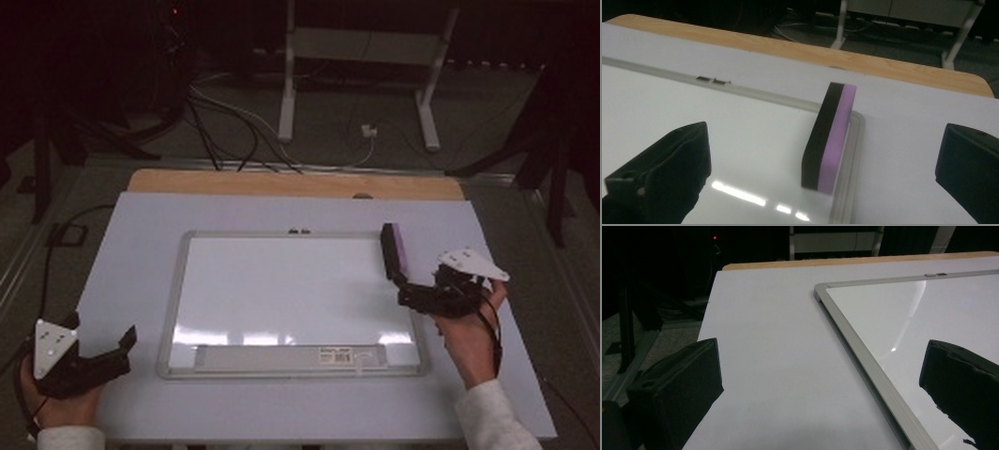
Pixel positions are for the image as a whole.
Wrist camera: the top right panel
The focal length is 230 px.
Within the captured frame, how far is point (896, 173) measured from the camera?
0.771 feet

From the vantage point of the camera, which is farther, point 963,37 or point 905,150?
point 963,37

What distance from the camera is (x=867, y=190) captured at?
22.1cm

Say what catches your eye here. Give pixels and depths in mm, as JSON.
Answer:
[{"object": "eraser", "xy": [828, 136], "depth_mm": 192}]

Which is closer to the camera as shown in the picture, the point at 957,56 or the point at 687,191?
the point at 687,191

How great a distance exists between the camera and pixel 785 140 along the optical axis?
9.95 inches

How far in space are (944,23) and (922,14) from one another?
0.472ft

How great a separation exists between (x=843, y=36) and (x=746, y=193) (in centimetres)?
184.8

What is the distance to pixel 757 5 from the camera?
1.611 metres

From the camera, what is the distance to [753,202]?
0.663 feet

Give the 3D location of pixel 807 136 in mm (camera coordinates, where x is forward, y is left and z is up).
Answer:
(257, -8, -28)

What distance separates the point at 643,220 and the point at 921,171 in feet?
0.813

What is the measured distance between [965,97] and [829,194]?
10.15 inches

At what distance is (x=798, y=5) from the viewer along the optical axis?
1821mm

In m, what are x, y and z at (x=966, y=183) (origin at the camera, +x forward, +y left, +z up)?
(0.077, -0.056, -0.024)

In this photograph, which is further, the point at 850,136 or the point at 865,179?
the point at 850,136

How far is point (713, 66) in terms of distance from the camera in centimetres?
37.1

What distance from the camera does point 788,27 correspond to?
77.73 inches
